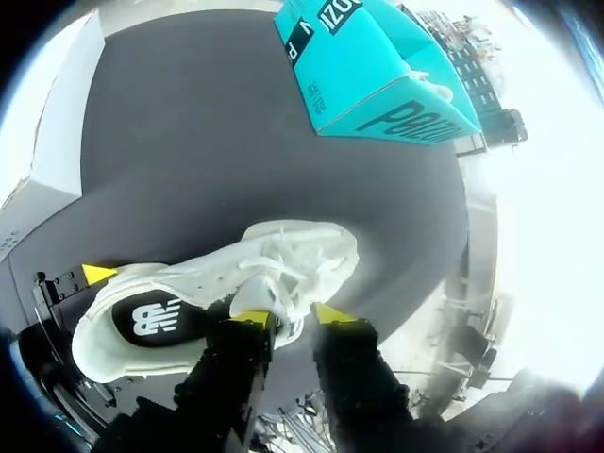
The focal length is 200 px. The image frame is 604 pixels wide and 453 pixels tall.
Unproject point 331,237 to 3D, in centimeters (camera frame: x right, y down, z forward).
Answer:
(3.4, 0.8, 18.8)

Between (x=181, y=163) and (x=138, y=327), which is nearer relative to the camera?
(x=138, y=327)

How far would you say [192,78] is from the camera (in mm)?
176

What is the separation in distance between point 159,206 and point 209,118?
114 mm

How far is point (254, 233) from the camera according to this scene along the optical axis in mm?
199

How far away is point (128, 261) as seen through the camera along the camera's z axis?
0.15m

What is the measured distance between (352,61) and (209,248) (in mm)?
249

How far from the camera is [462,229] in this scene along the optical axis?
0.51 meters

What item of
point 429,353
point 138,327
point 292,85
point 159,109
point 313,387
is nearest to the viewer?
point 138,327

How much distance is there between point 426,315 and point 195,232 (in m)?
2.47

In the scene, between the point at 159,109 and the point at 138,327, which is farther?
the point at 159,109

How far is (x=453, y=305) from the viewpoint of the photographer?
2.06 meters

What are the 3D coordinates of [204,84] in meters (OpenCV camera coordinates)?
(-0.115, -0.183, 0.183)

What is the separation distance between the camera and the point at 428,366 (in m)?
2.06

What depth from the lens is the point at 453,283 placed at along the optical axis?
2116 mm

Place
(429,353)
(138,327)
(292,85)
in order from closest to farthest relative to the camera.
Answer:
(138,327)
(292,85)
(429,353)

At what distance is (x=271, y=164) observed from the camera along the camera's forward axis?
0.23 m

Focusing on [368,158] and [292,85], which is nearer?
[292,85]

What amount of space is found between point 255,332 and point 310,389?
0.929 ft

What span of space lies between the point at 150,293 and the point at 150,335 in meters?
0.04

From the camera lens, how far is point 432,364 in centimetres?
212.5

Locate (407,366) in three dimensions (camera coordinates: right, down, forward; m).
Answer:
(1.371, 1.689, 1.717)

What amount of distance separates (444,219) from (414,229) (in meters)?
0.17
